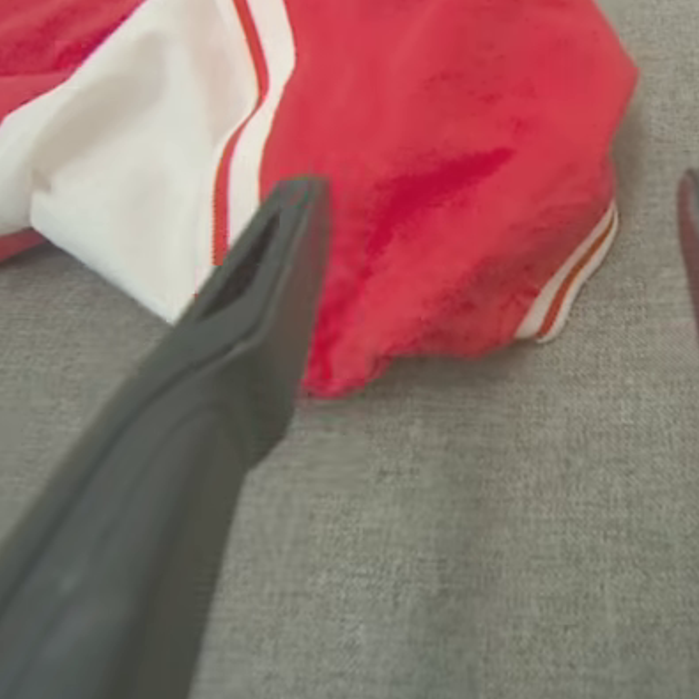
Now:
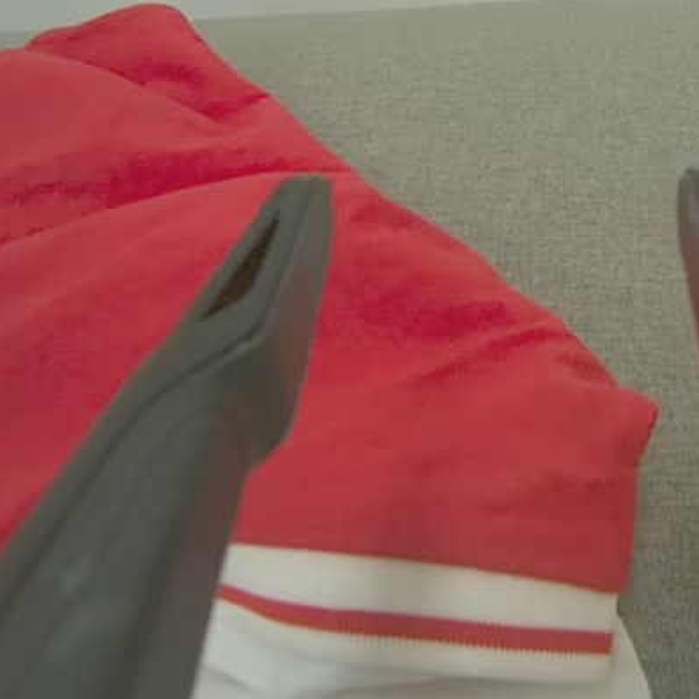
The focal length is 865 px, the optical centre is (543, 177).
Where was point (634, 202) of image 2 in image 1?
out of view
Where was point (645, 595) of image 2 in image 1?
out of view
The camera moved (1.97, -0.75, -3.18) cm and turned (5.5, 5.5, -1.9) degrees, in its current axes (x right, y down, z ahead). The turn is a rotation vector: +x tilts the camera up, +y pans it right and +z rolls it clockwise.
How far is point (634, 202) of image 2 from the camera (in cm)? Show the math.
Match in image 1: out of view, so can't triangulate
Estimated depth ≈ 28.4 cm
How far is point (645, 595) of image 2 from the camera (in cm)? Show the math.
Match in image 1: out of view, so can't triangulate
Estimated depth ≈ 18.0 cm
